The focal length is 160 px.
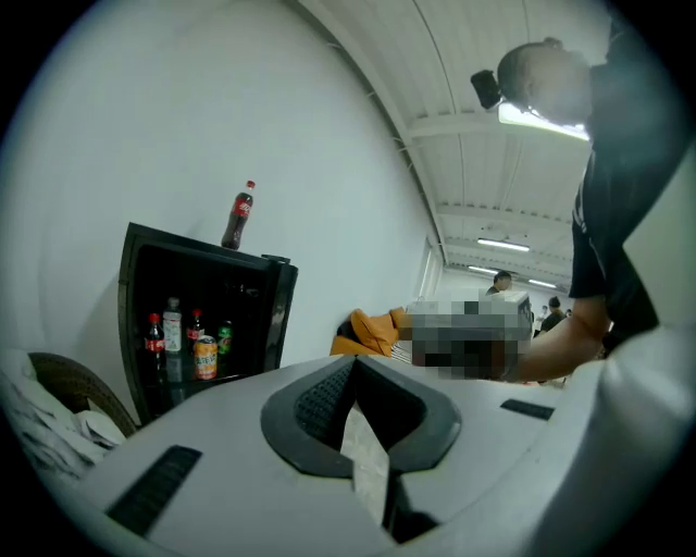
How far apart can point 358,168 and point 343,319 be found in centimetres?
127.9

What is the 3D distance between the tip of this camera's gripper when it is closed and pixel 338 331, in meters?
1.366

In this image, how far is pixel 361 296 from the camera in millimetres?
1606

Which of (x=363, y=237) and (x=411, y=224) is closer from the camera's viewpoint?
(x=363, y=237)

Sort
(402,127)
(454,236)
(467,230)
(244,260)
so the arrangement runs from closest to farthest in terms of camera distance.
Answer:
(244,260) → (402,127) → (467,230) → (454,236)

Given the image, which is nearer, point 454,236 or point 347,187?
point 347,187

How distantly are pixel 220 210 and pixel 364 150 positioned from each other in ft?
3.950

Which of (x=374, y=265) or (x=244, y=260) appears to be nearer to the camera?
(x=244, y=260)

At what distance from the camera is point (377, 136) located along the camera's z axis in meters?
1.268

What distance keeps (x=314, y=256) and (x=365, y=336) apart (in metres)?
0.735

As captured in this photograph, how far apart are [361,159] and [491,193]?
7.169ft

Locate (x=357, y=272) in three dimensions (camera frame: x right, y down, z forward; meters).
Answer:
(0.058, -0.040, 1.461)

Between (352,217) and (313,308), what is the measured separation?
76.0cm

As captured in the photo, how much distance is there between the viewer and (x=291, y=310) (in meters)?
0.976

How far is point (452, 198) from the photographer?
2.417m

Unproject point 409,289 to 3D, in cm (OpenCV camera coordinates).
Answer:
(109.1, 24.1, 295.0)

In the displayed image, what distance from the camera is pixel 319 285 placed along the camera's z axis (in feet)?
3.679

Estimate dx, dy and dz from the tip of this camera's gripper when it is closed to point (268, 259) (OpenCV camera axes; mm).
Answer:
(-231, -101, 304)

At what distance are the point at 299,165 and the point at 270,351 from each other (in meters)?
0.921

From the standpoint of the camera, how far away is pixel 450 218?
10.042 feet

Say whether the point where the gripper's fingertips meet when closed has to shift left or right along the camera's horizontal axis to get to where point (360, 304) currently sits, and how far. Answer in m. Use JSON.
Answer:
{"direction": "right", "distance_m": 0.090}

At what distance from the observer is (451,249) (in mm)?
4691

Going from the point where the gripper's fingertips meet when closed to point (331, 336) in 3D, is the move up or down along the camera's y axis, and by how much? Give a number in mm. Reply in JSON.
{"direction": "down", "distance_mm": 450}

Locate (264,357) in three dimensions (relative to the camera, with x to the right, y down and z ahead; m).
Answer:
(-0.238, 0.224, 0.399)

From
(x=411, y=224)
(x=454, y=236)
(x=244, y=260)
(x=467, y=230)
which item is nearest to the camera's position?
(x=244, y=260)

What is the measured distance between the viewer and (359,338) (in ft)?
4.274

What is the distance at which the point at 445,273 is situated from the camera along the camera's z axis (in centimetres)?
572.2
